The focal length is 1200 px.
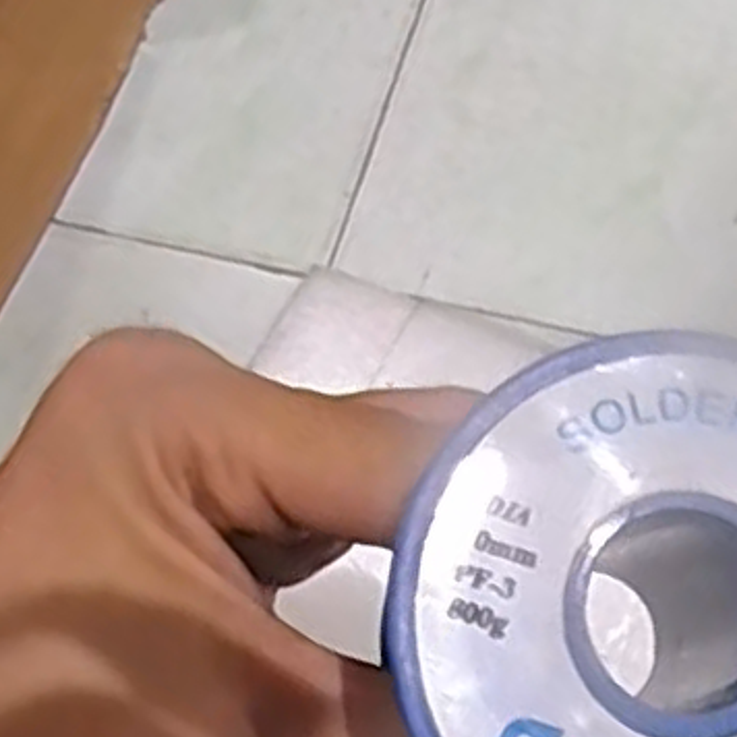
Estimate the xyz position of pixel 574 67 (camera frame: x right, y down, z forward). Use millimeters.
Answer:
(135, -197, 779)

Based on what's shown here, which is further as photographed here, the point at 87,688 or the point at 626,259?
the point at 626,259

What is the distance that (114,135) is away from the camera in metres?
0.799

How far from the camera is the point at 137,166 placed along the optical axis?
78.7 centimetres

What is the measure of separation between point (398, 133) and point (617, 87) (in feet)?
0.478

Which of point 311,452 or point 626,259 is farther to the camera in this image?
point 626,259

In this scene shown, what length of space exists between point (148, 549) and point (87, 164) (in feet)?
2.189

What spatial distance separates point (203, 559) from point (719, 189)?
24.92 inches

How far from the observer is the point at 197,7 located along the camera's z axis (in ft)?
2.742

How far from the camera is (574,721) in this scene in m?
0.128

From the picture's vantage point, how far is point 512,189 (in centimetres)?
74.7

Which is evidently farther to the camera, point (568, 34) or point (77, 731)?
point (568, 34)

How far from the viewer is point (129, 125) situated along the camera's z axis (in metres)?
0.800

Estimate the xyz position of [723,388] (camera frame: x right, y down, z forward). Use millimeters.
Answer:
(42, 2, 138)

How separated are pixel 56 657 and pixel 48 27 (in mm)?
751

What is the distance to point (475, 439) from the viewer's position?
0.448ft

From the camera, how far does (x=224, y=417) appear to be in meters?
0.159

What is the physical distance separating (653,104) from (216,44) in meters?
0.295

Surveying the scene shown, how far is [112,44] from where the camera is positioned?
824 mm

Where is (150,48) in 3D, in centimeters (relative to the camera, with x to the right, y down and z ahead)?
(-14.5, -21.4, 82.2)

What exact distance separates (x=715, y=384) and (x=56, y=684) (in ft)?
0.297
